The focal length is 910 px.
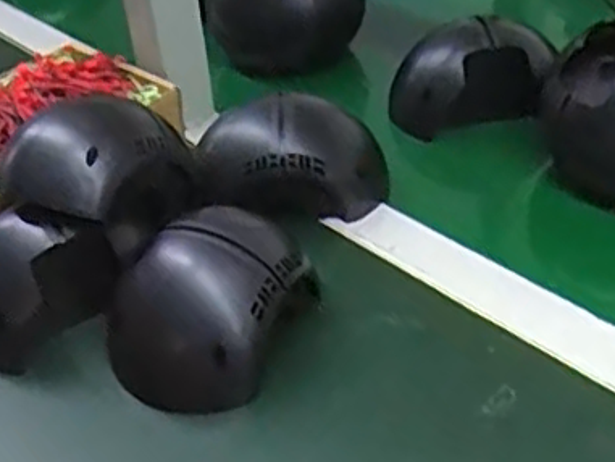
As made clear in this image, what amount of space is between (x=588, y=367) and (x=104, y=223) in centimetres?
27.0

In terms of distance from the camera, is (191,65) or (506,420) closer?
(506,420)

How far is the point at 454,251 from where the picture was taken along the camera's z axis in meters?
0.579

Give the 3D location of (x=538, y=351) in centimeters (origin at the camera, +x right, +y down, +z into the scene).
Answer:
(12.1, 6.3, 49.7)

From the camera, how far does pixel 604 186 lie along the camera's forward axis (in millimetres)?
597

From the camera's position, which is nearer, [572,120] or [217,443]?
[217,443]

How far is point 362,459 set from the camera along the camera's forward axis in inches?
17.44

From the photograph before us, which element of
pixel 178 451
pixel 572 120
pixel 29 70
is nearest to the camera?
pixel 178 451

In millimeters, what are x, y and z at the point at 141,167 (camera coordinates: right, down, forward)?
(-96, -37, 520)

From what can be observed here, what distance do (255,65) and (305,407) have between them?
357 mm

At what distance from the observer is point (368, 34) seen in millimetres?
1032

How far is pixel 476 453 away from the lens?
17.71 inches

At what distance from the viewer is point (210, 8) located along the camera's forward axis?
75.3 centimetres

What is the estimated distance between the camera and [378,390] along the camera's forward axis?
0.477m

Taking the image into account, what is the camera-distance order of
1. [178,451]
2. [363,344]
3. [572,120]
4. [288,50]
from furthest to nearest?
1. [288,50]
2. [572,120]
3. [363,344]
4. [178,451]

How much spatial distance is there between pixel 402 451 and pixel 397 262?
0.485 ft

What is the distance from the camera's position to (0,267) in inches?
19.89

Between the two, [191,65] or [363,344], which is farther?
[191,65]

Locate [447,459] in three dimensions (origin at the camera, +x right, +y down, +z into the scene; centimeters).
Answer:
(6.6, 10.9, 44.6)

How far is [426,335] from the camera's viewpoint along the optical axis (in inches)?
20.09

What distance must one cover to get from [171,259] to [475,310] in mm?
175

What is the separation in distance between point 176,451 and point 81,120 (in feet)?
0.648

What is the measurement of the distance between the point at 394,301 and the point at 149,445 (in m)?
0.164
